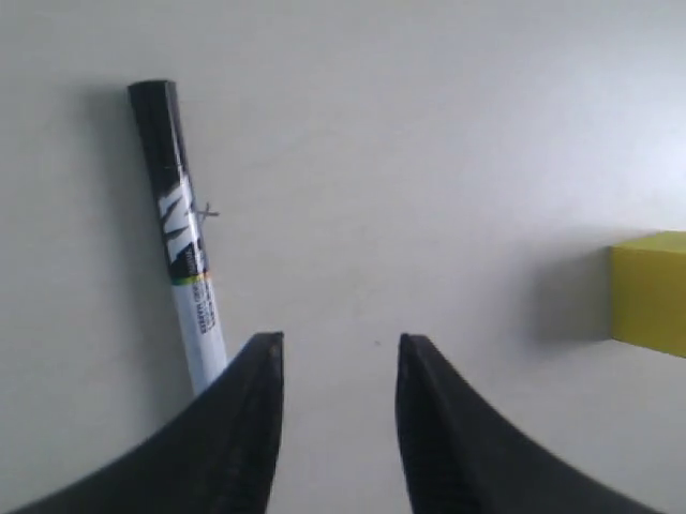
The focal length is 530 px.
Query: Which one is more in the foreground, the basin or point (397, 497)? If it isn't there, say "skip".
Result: skip
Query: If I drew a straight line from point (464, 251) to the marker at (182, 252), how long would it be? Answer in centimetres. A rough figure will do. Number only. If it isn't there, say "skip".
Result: 15
